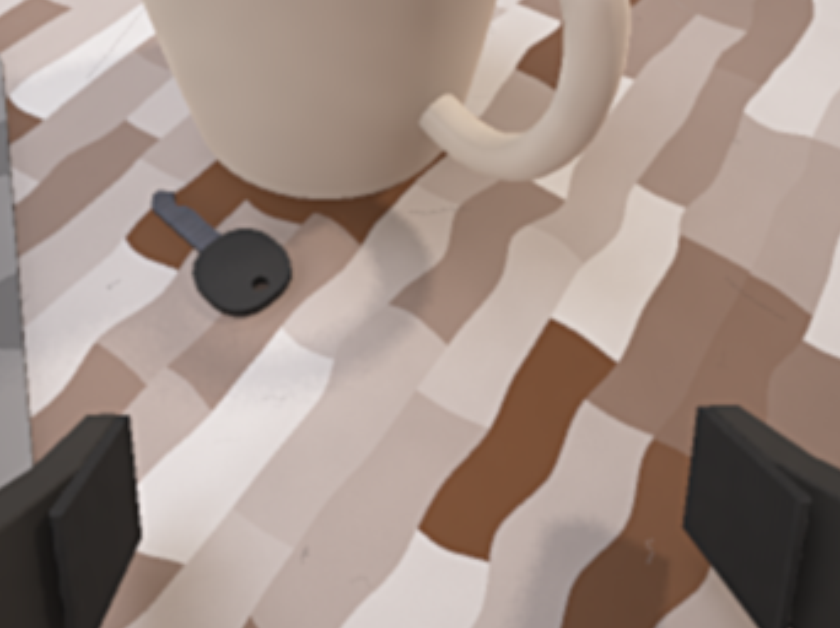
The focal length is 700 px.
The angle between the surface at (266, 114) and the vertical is 5°.
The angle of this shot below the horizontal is 60°.
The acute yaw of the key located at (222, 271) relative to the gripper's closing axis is 45°.
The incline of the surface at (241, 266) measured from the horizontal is 1°.
